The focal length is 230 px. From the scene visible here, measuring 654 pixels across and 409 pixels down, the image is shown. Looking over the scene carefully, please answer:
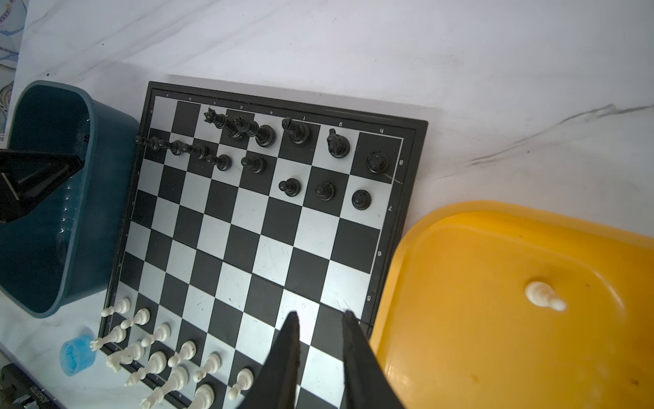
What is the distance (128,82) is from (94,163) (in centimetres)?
14.0

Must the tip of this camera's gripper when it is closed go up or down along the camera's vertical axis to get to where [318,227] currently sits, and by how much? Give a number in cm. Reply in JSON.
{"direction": "up", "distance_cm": 2.2}

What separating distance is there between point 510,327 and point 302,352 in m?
0.164

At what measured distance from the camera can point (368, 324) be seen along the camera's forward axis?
185 millimetres

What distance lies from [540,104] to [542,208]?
73 mm

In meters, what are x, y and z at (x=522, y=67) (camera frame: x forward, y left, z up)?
(0.177, -0.159, 0.092)

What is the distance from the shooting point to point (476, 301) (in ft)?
0.578

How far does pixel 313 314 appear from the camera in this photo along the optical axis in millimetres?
200

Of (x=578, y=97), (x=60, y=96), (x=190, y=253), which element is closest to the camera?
(x=578, y=97)

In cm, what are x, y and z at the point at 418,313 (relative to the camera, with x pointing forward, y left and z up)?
(18.8, -8.3, -9.2)

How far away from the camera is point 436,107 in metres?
0.195

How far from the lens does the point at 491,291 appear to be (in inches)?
6.84

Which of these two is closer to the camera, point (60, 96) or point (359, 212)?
point (359, 212)

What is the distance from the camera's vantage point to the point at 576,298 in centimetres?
15.9

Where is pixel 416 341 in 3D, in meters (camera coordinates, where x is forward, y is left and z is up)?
(0.187, -0.081, -0.113)

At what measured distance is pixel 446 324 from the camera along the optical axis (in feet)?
0.596

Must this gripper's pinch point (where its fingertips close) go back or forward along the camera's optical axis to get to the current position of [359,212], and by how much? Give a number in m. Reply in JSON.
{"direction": "forward", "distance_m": 0.098}

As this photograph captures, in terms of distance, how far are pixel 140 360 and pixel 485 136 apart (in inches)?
16.23

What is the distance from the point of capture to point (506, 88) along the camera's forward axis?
7.09 inches

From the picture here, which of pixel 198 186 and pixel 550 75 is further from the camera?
pixel 198 186

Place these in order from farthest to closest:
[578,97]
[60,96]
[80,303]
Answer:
1. [80,303]
2. [60,96]
3. [578,97]

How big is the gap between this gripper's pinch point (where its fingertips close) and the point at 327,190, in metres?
0.108

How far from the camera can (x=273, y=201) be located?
0.217 metres

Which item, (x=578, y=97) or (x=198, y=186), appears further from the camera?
(x=198, y=186)

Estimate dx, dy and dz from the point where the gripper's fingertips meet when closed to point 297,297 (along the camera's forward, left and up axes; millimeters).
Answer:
(111, 18, -36)

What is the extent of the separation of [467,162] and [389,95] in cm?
8.6

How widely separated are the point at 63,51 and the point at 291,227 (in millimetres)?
493
